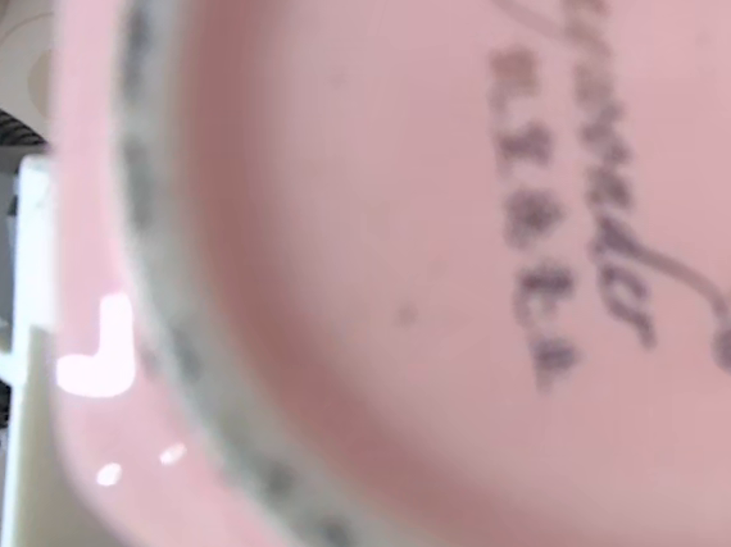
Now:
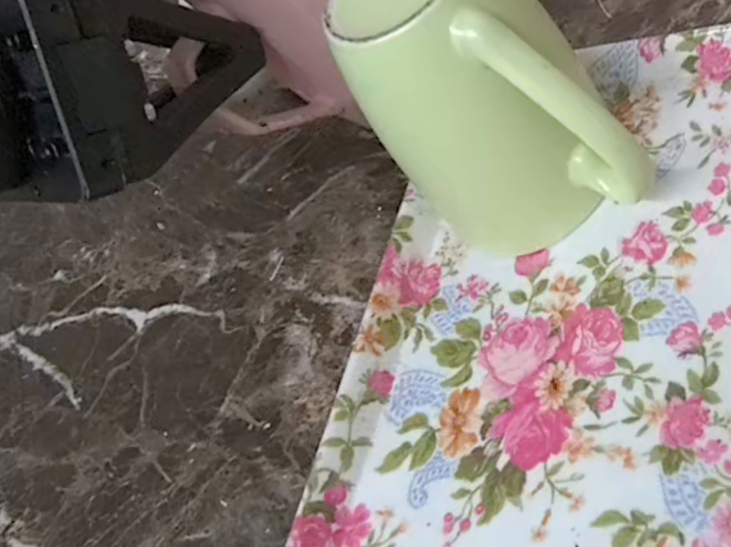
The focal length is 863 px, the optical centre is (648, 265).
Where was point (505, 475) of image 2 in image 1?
out of view
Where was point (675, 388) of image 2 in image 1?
out of view
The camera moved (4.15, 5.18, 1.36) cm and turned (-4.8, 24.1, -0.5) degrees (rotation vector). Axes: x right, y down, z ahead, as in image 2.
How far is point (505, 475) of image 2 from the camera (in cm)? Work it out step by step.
Same point in image 1: out of view, so can't triangulate
Depth: about 30.4 cm
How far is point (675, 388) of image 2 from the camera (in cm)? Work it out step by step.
Same point in image 1: out of view, so can't triangulate
Depth: about 29.6 cm
